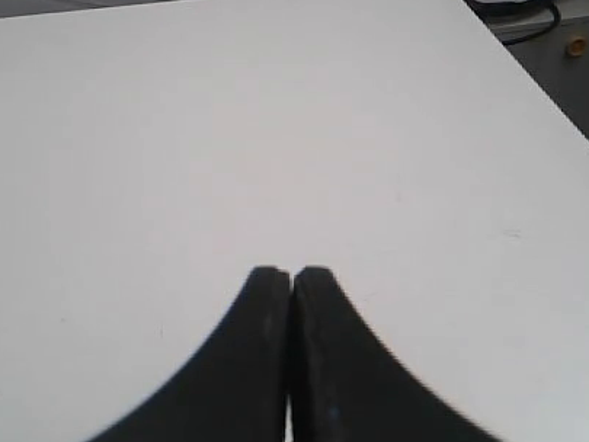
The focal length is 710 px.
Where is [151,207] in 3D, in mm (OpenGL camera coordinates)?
(-86, 8, -432)

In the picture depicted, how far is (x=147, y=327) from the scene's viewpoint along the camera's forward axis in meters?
0.358

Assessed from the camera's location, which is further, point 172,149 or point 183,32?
point 183,32

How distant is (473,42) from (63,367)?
1.347 feet

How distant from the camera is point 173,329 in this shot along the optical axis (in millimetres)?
356

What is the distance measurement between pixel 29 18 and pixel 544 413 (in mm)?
570

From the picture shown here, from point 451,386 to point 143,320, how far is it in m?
0.150

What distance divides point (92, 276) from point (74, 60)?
0.273m

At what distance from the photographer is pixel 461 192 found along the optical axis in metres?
0.430

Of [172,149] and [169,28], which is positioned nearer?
[172,149]

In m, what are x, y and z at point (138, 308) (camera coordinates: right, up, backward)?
(-0.079, -0.044, -0.367)

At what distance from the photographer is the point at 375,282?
375mm

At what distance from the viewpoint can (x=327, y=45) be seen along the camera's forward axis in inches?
23.30

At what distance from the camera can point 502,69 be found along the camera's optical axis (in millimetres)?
547

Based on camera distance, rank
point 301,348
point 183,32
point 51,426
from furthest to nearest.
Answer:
point 183,32, point 51,426, point 301,348

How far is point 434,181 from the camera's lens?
1.444 feet

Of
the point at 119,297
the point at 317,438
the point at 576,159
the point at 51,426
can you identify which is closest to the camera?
the point at 317,438

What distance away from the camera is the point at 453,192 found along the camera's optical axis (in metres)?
0.431

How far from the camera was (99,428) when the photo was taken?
0.316 metres

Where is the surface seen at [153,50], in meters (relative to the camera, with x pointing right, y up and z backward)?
(-0.120, 0.146, -0.599)

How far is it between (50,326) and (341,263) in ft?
0.496

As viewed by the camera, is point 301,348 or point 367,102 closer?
point 301,348

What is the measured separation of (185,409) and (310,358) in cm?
2.0
